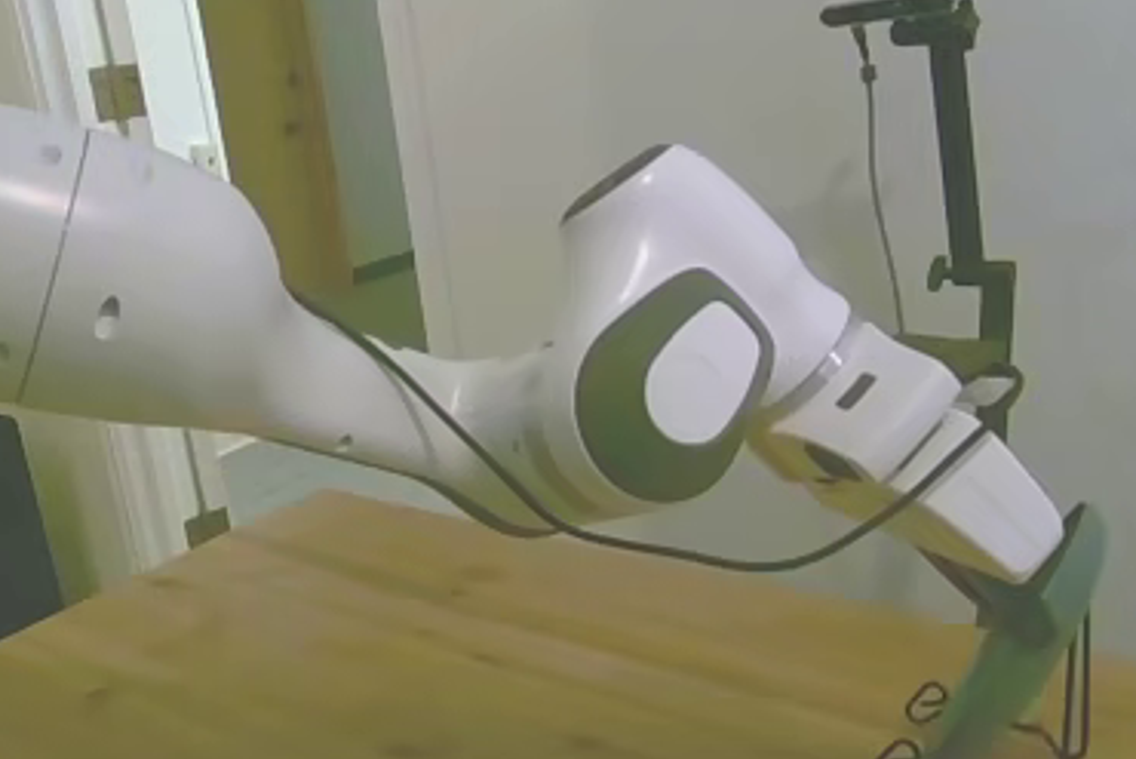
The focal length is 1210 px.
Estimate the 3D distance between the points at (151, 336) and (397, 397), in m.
0.18
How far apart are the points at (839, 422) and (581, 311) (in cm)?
13.2
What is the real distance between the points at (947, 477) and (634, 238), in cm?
17.5
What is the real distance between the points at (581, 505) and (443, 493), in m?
0.10
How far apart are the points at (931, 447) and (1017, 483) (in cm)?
4.0
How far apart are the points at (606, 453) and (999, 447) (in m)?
0.18
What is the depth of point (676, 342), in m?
0.52
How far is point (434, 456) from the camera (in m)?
0.60
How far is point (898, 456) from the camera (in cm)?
53.8
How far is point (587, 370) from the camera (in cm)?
51.8
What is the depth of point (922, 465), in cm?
54.2
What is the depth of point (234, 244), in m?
0.45
